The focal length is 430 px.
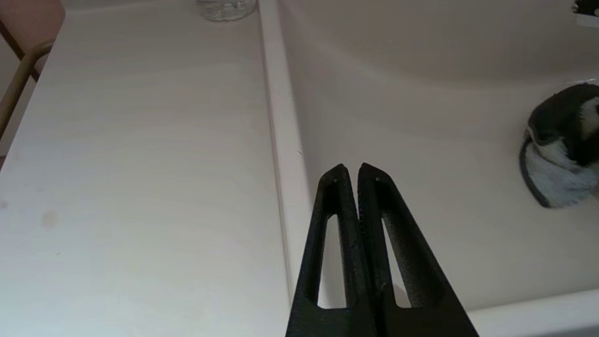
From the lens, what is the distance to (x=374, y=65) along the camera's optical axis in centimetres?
43.4

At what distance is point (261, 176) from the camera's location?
0.322 meters

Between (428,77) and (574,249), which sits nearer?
(574,249)

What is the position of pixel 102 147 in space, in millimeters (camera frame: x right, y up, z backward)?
(-163, 17, -358)

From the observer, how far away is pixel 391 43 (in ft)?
1.396

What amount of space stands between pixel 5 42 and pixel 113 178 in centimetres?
32.9

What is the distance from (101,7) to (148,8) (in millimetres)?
56

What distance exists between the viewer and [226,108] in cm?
37.7

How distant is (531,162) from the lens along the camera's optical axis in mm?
363

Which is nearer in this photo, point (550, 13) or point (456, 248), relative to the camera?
point (456, 248)

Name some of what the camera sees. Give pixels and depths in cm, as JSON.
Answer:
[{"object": "basin", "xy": [420, 88], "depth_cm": 44.4}, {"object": "desk", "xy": [124, 187], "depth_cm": 32.7}]

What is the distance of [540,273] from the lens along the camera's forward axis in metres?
0.315

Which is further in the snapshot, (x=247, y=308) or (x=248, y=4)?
(x=248, y=4)

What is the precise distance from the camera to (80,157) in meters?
0.352

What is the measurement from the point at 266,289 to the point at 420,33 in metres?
0.298

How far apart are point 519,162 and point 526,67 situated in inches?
4.80

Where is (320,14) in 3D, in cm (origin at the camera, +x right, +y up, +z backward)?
(2.0, 14.3, -40.5)

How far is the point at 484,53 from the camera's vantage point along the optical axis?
43.7 centimetres
